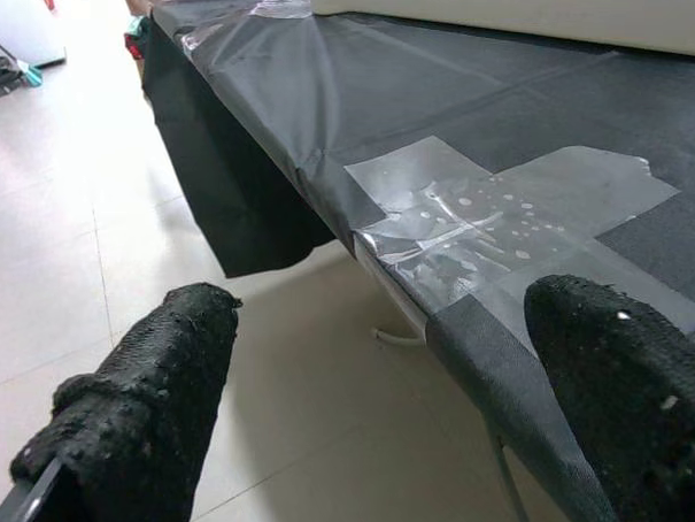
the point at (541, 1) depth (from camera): 13 in
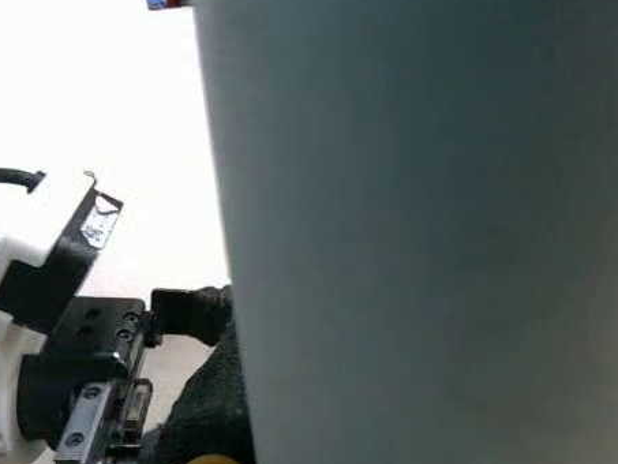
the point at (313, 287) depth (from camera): 2 in
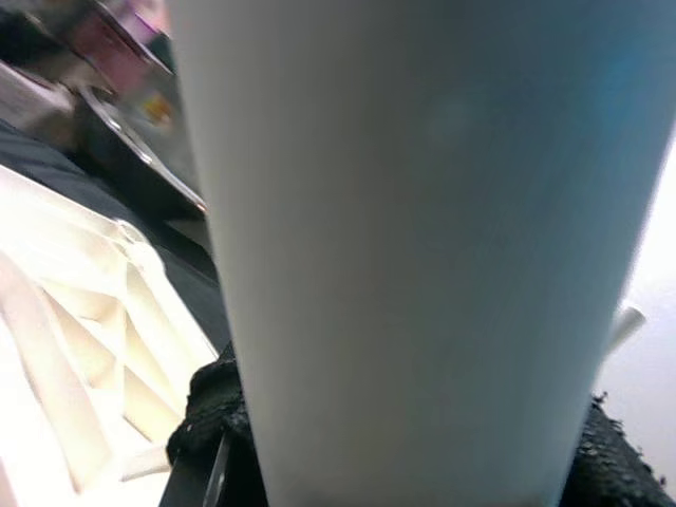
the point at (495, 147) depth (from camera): 2 in
